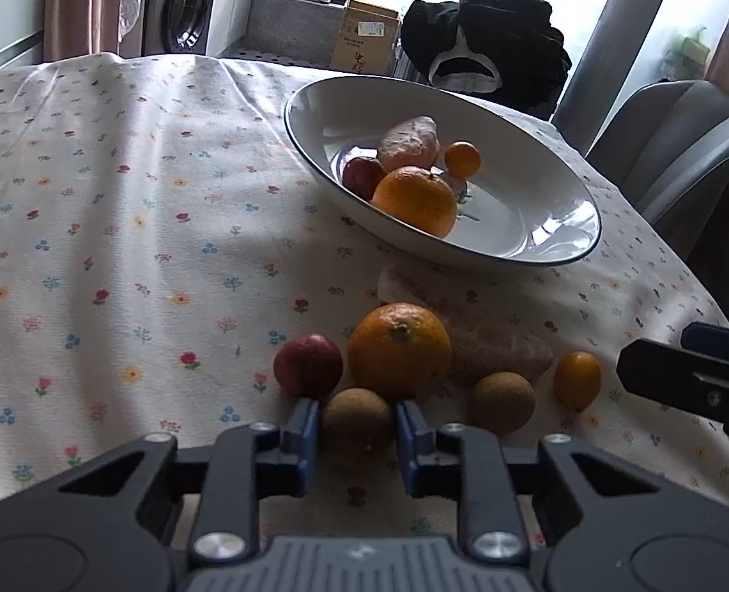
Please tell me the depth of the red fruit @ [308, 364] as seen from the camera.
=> 6.3 inches
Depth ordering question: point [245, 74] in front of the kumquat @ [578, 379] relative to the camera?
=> No
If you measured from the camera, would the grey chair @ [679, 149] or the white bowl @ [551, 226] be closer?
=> The white bowl
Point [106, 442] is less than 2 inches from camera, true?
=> No
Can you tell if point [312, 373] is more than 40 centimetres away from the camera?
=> No
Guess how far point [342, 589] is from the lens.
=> 2.0 inches
